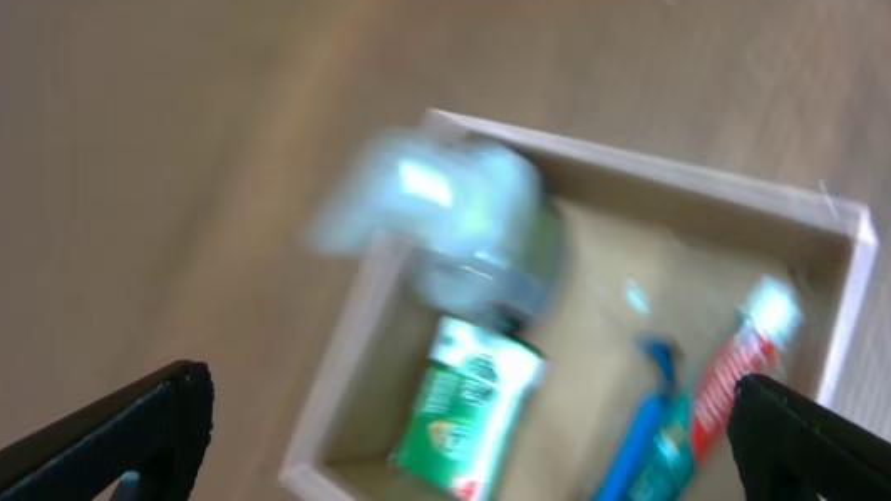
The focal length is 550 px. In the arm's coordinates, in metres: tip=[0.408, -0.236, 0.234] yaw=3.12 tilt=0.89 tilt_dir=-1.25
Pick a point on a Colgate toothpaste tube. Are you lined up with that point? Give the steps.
Colgate toothpaste tube: at (751, 352)
Going straight down, the gripper lands at: (625, 406)
Offset right in the image ≈ 0.065 m
Offset up in the image ≈ 0.024 m
Image right, in the arm's axes = (cos(yaw), sin(yaw)) = (cos(3.12), sin(3.12)) = (-1.000, 0.022)
Image up, in the arm's axes = (-sin(yaw), cos(yaw)) = (-0.022, -1.000)
Move = offset right × image right + offset up × image up = 0.065 × (-1.000, 0.022) + 0.024 × (-0.022, -1.000) = (-0.066, -0.023) m
Target = tip + move = (0.408, -0.236) + (-0.066, -0.023) = (0.342, -0.259) m
Length of the move = √((-0.066)² + (-0.023)²) = 0.070 m
Lined up (within 0.02 m)? 0.070 ≥ 0.02, so no
